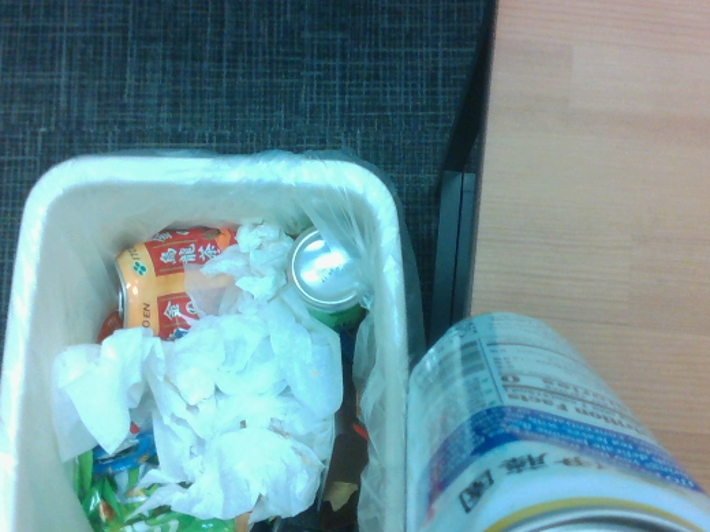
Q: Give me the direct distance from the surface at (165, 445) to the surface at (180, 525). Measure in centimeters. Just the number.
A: 6.3
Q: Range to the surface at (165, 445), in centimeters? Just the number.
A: 59.7
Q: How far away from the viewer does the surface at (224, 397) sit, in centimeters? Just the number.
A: 60.8
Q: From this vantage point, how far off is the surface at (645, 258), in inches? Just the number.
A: 15.4
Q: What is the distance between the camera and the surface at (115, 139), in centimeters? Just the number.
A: 89.6
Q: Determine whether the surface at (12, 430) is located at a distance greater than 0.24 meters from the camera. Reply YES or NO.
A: YES
